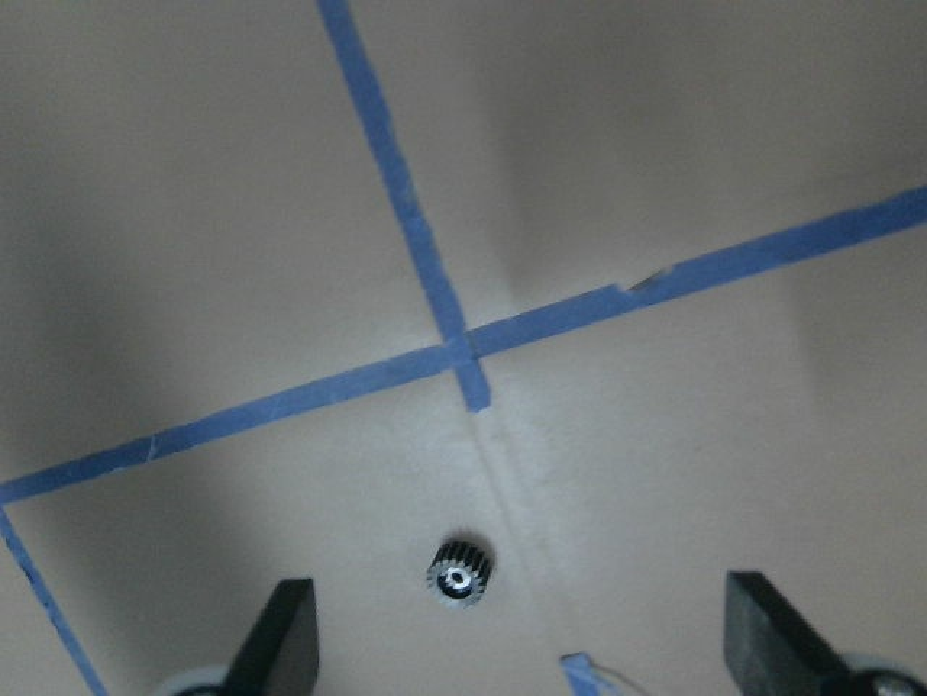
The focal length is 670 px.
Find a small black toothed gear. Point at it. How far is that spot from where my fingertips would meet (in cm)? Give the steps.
Where the fingertips would meet: pixel (516, 590), depth ~ 16.0 cm
Small black toothed gear: pixel (458, 572), depth ~ 25.4 cm
Forward = object depth - fingertip depth = 25.4 - 16.0 = 9.4 cm
Right of the fingertips ~ -1.5 cm
Down from the fingertips ~ 2.7 cm
Total distance = sqrt(forward**2 + right**2 + down**2) = sqrt(9.4**2 + (-1.5)**2 + 2.7**2) = 9.9 cm
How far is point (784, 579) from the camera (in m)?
0.23
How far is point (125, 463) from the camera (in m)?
0.29
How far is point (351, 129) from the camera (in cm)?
21.7
